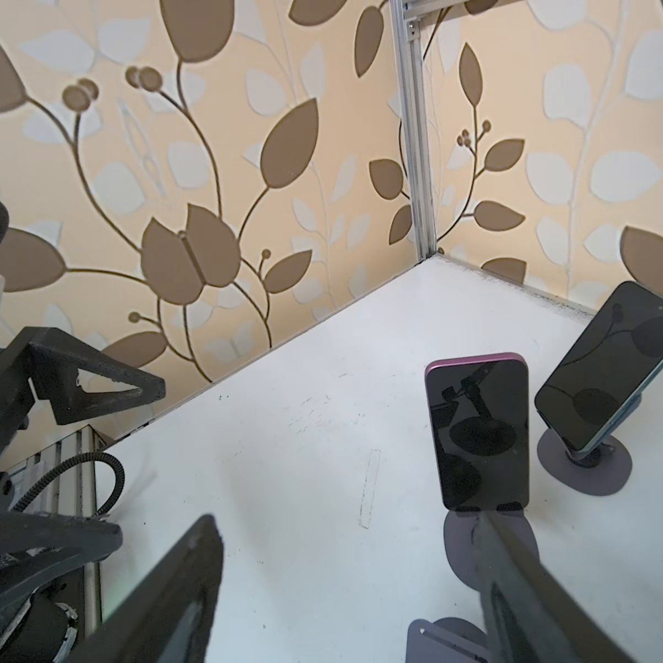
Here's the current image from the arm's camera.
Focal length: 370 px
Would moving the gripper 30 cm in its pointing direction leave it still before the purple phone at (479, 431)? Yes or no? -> No.
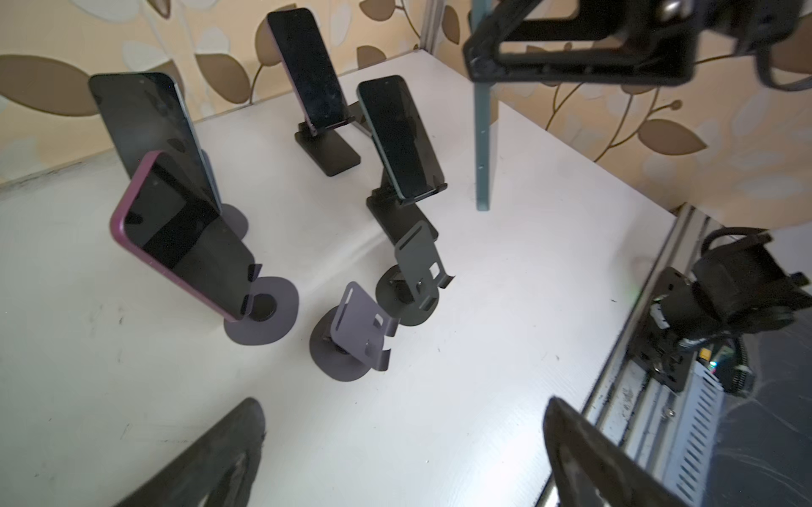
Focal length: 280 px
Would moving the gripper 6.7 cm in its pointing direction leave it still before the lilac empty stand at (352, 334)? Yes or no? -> Yes.
